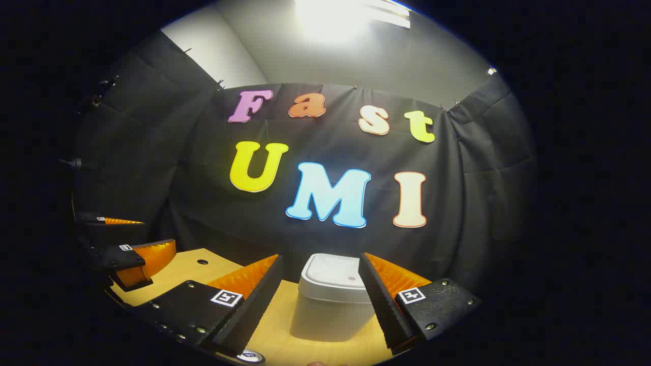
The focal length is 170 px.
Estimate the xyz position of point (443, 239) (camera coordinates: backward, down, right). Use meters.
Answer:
(-0.599, 0.296, 0.598)

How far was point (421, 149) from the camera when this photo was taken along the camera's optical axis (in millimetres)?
736

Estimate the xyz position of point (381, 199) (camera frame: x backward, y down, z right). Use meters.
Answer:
(-0.682, 0.060, 0.258)

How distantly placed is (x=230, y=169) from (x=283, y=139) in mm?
329

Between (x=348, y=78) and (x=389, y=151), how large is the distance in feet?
3.104

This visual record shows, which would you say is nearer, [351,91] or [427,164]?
[427,164]

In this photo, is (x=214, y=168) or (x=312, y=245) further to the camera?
(x=214, y=168)

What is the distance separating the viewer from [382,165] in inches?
28.63

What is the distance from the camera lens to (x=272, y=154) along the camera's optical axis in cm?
76.5

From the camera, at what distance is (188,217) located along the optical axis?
2.199ft

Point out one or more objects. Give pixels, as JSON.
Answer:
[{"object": "worktop", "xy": [284, 325]}]

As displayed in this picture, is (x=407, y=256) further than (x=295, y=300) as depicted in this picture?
Yes

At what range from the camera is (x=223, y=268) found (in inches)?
20.77

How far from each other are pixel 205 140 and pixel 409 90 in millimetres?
1582

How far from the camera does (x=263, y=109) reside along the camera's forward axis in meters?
0.844

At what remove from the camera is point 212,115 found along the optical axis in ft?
2.632

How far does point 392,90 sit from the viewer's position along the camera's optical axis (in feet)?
3.253

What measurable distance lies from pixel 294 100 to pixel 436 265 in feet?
4.313
